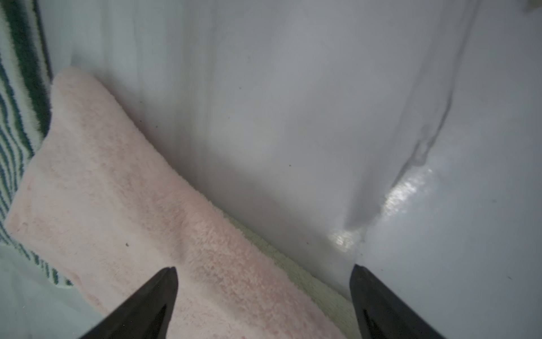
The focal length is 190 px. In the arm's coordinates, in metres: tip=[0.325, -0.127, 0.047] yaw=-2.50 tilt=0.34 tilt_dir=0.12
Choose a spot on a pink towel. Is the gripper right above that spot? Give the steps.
Pink towel: at (106, 212)
Going straight down, the gripper lands at: (281, 237)
Error right in the image ≈ -0.114 m
Error up in the image ≈ 0.013 m
Image right, in the arm's axes = (cos(yaw), sin(yaw)) = (cos(-2.50), sin(-2.50)) = (-0.801, -0.598)
Image up, in the arm's axes = (-sin(yaw), cos(yaw)) = (0.598, -0.801)
Move = error right * image right + error up * image up = -0.114 * (-0.801, -0.598) + 0.013 * (0.598, -0.801) = (0.099, 0.058) m
Target = tip + move = (0.325, -0.127) + (0.099, 0.058) = (0.424, -0.069) m
Length of the move = sqrt(0.099^2 + 0.058^2) = 0.115 m
Lined up (within 0.02 m)? 0.115 >= 0.02, so no
